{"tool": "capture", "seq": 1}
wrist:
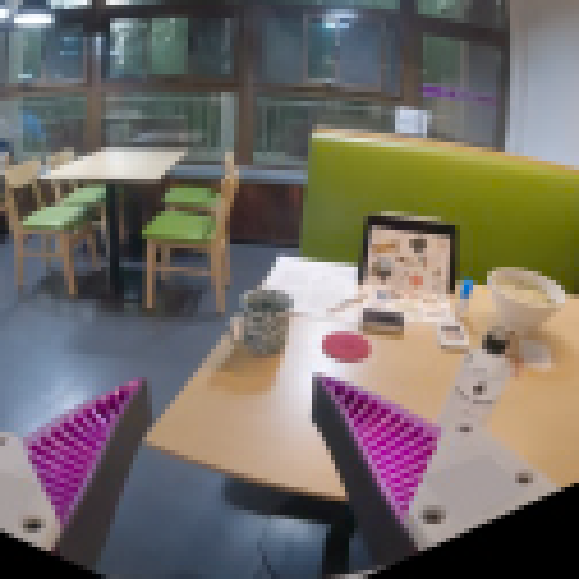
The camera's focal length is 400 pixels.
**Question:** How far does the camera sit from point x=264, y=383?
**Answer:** In this image, the depth of point x=264, y=383 is roughly 61.4 centimeters.

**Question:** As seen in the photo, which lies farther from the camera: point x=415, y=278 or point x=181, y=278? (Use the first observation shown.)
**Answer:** When point x=415, y=278 and point x=181, y=278 are compared by camera distance, the farther is point x=181, y=278.

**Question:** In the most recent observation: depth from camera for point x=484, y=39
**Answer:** From where the picture was taken, point x=484, y=39 is about 260.1 centimeters away.

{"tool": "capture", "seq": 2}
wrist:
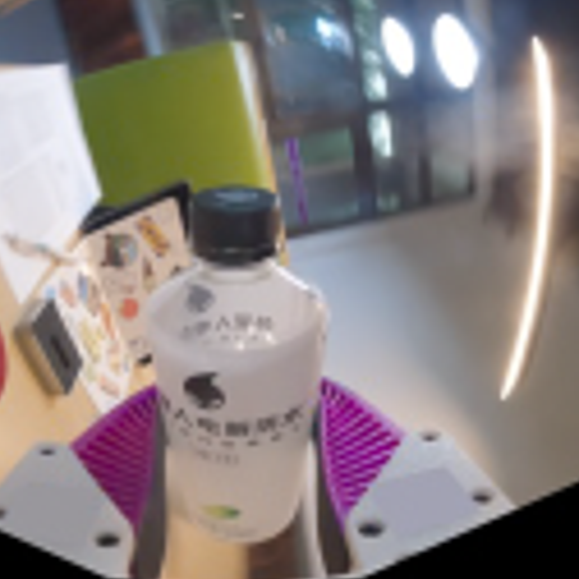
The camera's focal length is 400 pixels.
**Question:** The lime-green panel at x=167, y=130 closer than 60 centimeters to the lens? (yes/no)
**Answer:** No

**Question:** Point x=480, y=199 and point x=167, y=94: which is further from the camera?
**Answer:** In terms of distance to the camera, between point x=480, y=199 and point x=167, y=94 the larger belongs to point x=480, y=199.

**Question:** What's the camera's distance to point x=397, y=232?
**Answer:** Seen from the camera, point x=397, y=232 lies at a depth of 315.2 centimeters.

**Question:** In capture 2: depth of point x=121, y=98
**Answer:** The distance from the camera to point x=121, y=98 is 93.1 centimeters.

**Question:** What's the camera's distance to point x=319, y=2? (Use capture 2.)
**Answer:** Point x=319, y=2 has a depth from the camera of 231.4 centimeters.

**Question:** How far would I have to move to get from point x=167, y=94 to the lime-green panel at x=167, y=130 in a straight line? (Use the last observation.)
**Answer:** The distance of point x=167, y=94 from the lime-green panel at x=167, y=130 is about 10.3 centimeters.

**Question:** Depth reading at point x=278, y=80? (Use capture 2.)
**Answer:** Point x=278, y=80 is at a depth of 261.4 centimeters.

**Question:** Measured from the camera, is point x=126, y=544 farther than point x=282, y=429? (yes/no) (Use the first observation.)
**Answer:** Yes

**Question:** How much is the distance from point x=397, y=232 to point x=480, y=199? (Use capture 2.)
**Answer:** Straight-line distance, point x=397, y=232 to point x=480, y=199: 99.0 centimeters.

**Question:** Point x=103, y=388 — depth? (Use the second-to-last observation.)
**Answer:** From the lens, point x=103, y=388 is about 158.9 centimeters away.

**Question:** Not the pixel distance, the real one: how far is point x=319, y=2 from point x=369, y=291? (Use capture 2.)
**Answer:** The estimated distance from point x=369, y=291 to point x=319, y=2 is 205.8 centimeters.

